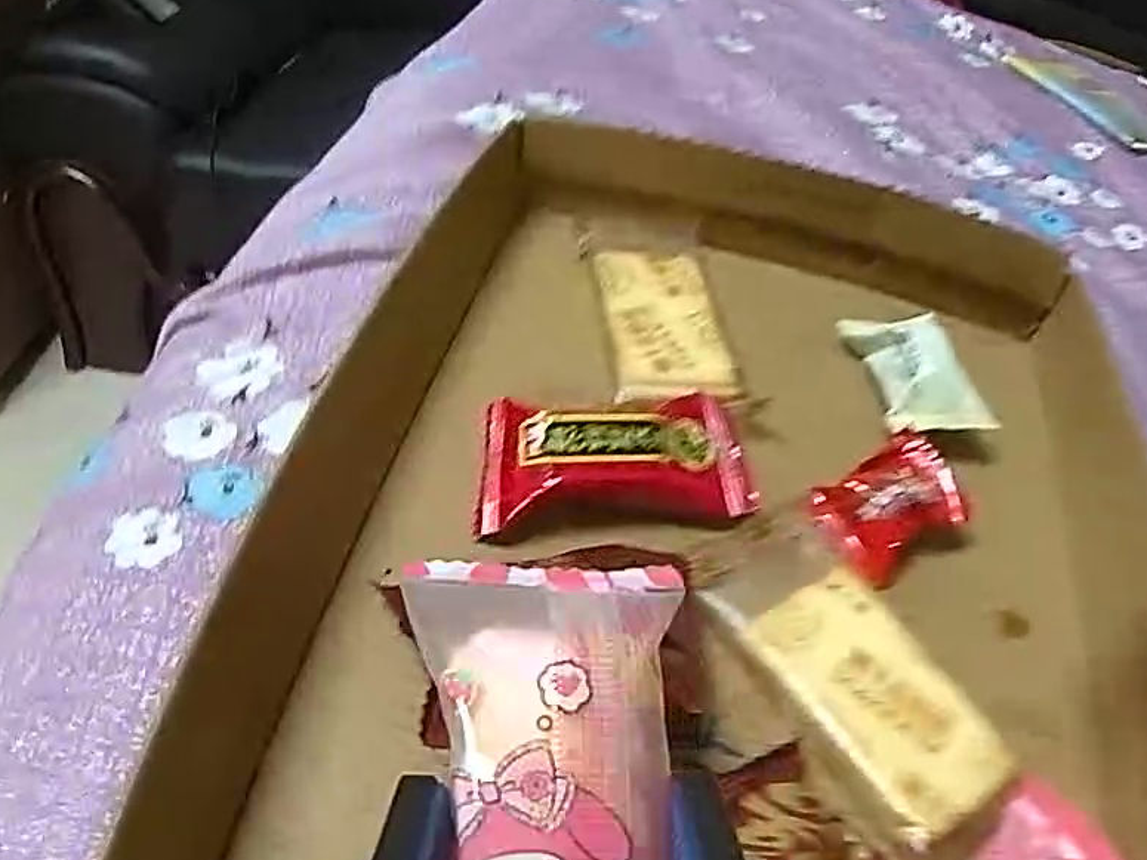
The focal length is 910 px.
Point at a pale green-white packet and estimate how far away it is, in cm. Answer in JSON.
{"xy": [922, 369], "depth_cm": 24.6}
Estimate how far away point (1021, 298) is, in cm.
28.4
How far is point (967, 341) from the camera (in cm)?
28.8
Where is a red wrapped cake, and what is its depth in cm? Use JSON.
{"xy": [619, 465], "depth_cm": 21.1}
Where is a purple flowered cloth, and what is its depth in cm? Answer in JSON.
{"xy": [93, 517], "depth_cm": 20.6}
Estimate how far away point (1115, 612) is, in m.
0.210
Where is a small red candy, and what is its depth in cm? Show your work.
Location: (893, 509)
Opposite edges: (861, 462), (917, 544)
Size in pixels = sqrt((917 - 861)^2 + (544 - 462)^2) = 99 px
Actual size: about 2.5 cm
Depth = focal length * actual size / size in pixels = 910 * 2.5 / 99 = 23.0 cm
